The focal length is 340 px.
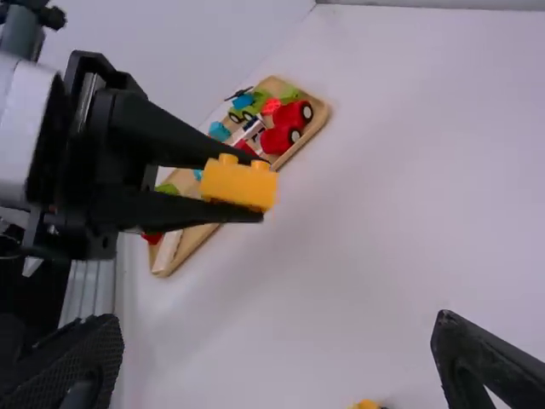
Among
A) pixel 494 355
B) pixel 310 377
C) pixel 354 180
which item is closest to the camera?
pixel 494 355

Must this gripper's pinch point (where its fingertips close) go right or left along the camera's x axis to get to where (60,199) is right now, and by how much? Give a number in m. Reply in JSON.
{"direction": "left", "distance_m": 0.094}

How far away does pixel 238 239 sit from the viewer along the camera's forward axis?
455 mm

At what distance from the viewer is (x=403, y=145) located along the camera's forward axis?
1.198ft

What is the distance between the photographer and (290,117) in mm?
490

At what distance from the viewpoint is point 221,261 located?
1.479ft

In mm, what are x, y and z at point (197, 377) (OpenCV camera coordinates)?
(-84, 186, 364)

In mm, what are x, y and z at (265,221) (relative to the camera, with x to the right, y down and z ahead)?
(-11, 16, 440)

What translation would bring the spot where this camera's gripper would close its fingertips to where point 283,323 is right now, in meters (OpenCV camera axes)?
(0.009, 0.080, 0.239)

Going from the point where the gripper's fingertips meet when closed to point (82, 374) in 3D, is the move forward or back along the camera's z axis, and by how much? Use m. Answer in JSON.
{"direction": "back", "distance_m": 0.018}

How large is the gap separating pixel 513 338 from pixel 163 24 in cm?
74.4

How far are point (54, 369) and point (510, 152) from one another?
33.9 centimetres

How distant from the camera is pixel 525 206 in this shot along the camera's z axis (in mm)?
253

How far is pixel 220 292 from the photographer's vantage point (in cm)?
41.7

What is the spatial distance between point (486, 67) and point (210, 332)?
422 millimetres

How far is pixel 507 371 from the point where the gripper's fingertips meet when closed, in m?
0.054

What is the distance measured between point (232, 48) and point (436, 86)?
499 millimetres

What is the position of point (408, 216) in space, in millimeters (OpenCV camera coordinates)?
(126, 8, 312)

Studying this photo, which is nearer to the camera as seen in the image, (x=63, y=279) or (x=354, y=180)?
(x=354, y=180)

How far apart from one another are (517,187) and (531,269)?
0.233ft

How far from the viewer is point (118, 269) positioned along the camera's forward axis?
2.056 feet

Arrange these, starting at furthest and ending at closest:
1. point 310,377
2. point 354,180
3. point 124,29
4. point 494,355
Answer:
point 124,29 → point 354,180 → point 310,377 → point 494,355

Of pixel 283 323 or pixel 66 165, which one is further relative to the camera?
pixel 283 323

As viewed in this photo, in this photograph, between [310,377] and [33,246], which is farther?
[310,377]

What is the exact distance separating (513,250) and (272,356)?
22.3 centimetres

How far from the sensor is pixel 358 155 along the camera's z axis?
399mm

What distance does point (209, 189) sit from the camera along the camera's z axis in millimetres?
149
